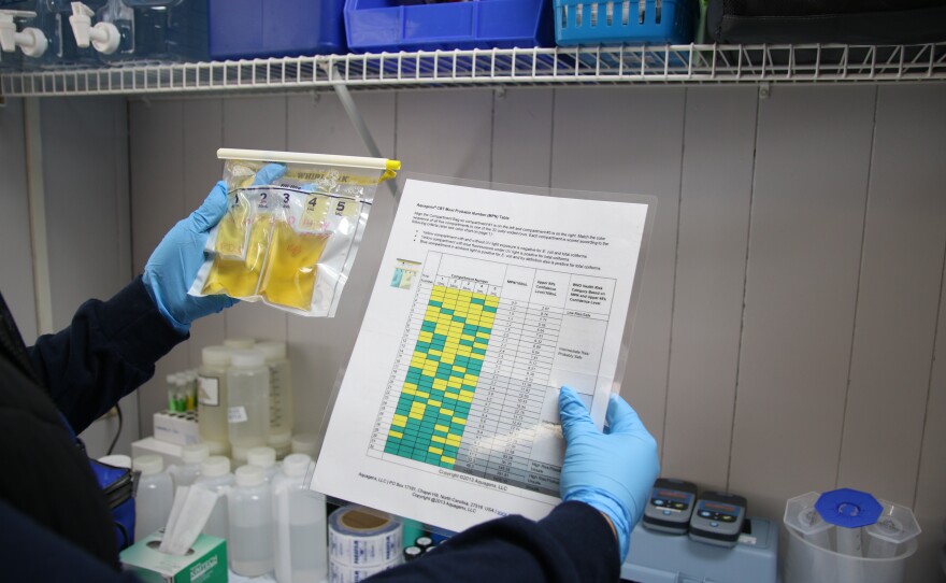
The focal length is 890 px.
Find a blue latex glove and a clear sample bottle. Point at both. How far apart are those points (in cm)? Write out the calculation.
Blue latex glove: pixel (608, 461), depth: about 73.8 cm
Clear sample bottle: pixel (213, 399), depth: about 125.0 cm
Gap in the image plane: about 48.0 cm
Depth gap = 125.0 - 73.8 = 51.2 cm
Distance = sqrt(gap in the image plane^2 + depth gap^2) = sqrt(48.0^2 + 51.2^2) = 70.2 cm
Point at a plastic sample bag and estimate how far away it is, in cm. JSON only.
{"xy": [290, 228], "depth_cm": 85.4}
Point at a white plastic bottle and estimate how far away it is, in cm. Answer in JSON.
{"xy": [247, 401], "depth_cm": 127.0}
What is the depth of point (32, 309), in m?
1.316
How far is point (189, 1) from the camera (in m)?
1.062
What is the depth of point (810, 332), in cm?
104.1
